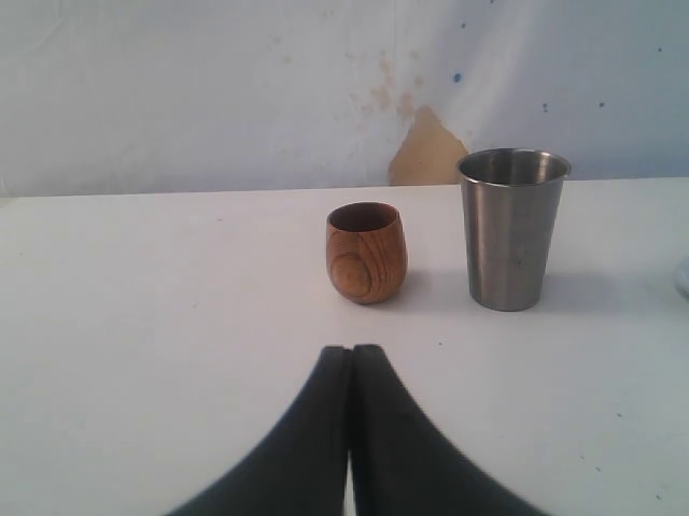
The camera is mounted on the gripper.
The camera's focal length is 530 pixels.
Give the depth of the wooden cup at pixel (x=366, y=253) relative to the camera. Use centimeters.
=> 44.3 cm or so.
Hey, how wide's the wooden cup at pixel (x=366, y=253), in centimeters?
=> About 7.0 cm, judging by the image.
